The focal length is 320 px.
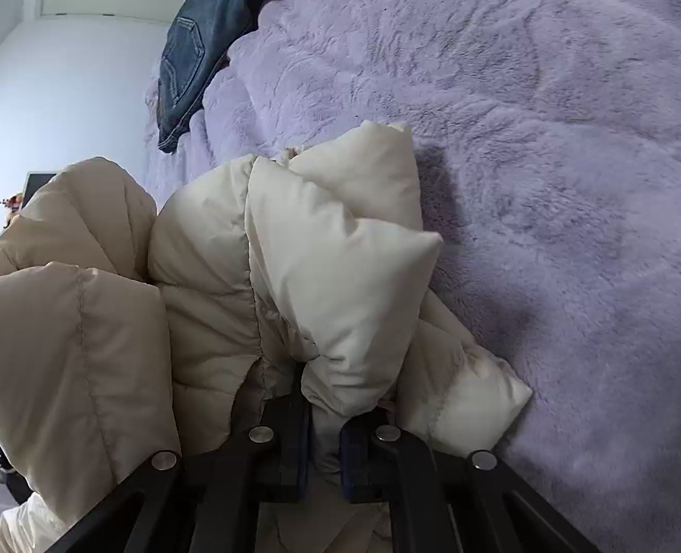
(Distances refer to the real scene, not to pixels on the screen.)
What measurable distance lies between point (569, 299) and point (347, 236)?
64 mm

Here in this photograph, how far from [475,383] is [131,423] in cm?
10.2

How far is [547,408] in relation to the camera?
0.240 feet

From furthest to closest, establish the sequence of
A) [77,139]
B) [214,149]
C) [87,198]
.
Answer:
[77,139]
[214,149]
[87,198]

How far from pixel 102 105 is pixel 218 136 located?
74.38 inches

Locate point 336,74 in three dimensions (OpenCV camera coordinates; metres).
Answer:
(-0.001, -0.111, 0.149)

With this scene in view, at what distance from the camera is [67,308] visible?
0.06 m

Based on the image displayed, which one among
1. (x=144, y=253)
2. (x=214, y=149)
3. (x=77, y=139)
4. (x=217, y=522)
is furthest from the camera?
(x=77, y=139)

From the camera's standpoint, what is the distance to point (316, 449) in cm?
8.9

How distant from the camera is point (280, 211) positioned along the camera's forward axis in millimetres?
90

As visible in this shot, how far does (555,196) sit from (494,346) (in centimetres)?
5.0

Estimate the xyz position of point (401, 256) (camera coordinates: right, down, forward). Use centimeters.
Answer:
(1.5, -0.5, 7.5)

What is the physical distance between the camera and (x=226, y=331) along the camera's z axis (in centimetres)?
10.4

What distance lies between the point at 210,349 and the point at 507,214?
108 mm

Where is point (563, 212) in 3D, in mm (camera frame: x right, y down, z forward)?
(61, -18, 70)

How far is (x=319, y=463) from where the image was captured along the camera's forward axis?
0.292ft

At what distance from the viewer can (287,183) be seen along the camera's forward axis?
9.2 centimetres

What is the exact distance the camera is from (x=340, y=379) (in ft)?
0.27

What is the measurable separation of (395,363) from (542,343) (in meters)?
0.04

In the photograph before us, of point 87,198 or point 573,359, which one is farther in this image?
point 87,198

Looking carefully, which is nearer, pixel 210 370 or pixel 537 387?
pixel 537 387

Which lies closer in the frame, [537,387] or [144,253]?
[537,387]

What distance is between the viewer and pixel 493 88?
0.08m
